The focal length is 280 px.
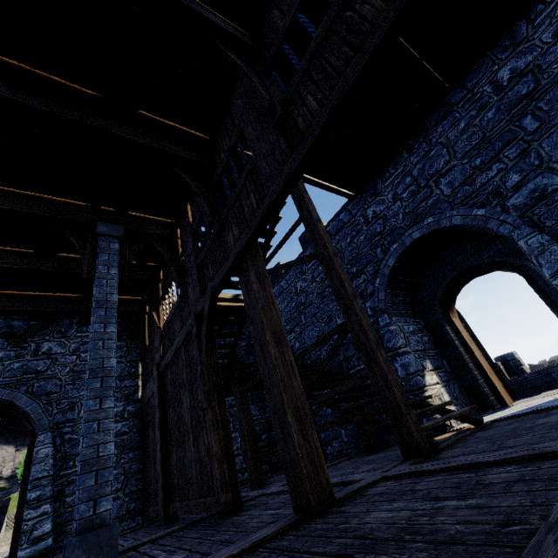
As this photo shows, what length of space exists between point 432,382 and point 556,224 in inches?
143

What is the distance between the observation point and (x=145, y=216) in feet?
21.5

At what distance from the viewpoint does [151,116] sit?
4832mm

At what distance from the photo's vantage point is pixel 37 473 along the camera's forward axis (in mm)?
6590

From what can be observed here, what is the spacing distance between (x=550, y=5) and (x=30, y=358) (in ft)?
45.7

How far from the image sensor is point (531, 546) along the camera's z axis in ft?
3.41

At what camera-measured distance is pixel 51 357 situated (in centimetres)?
821

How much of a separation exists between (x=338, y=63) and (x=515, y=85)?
4.64 meters

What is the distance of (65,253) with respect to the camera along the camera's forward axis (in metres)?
6.87

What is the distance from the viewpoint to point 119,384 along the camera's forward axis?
28.5 ft

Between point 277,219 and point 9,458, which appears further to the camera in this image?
point 9,458

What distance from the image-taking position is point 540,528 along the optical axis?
1.13 meters

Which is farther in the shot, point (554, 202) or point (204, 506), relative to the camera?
point (554, 202)

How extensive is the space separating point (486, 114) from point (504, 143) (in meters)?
0.76

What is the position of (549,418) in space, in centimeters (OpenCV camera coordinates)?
(345, 178, 355)

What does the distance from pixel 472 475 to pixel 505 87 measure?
6.45 m

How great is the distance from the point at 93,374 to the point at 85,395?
0.30m

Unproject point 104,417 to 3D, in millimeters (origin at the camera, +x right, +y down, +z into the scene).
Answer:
(-2509, 1983, 4004)

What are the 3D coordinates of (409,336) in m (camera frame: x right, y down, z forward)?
(3.08, 1.35, 6.60)

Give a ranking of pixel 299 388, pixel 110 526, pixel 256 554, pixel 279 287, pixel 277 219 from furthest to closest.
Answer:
1. pixel 279 287
2. pixel 277 219
3. pixel 110 526
4. pixel 299 388
5. pixel 256 554

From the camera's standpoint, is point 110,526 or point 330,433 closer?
point 110,526

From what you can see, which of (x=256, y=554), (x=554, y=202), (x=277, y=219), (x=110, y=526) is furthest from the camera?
(x=277, y=219)

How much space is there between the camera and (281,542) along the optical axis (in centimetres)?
212
